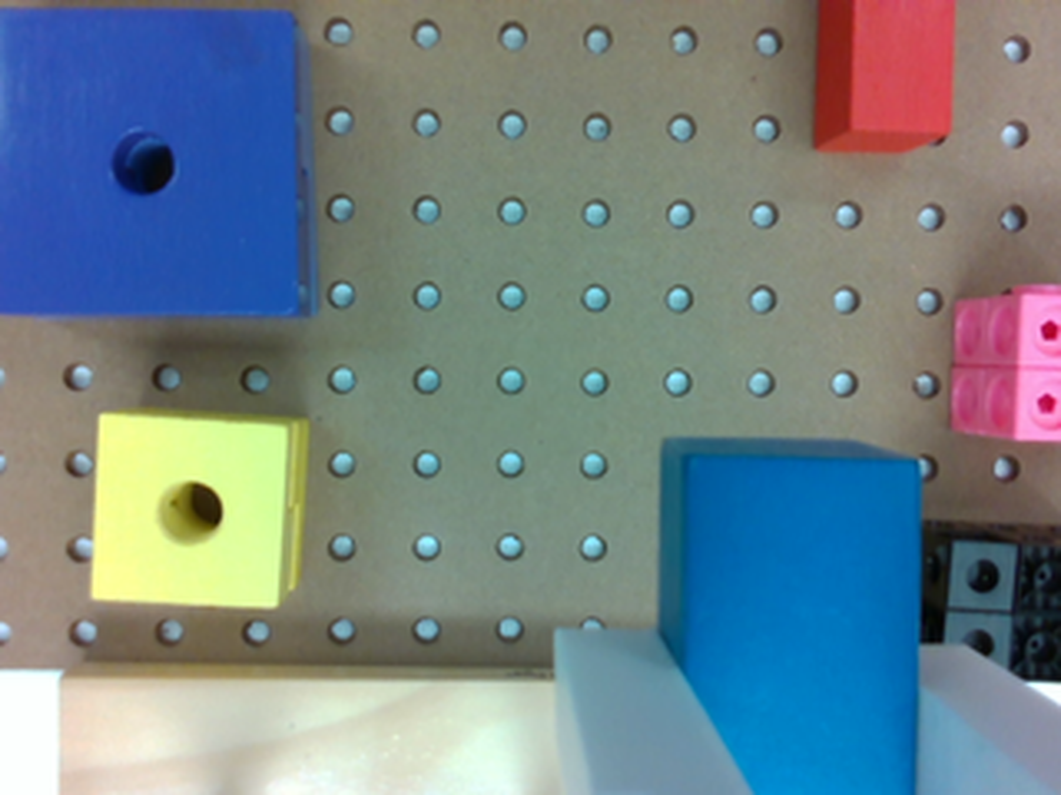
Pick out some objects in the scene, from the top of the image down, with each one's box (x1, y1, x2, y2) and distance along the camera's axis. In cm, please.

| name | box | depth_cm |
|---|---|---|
| red block | [816, 0, 955, 152] | 27.8 |
| blue cube with hole | [0, 10, 315, 318] | 28.6 |
| pink plastic cube | [955, 285, 1061, 368] | 27.3 |
| pink plastic cube | [952, 368, 1061, 444] | 27.5 |
| yellow block | [93, 411, 308, 610] | 29.5 |
| blue cube with hole | [660, 437, 922, 795] | 12.7 |

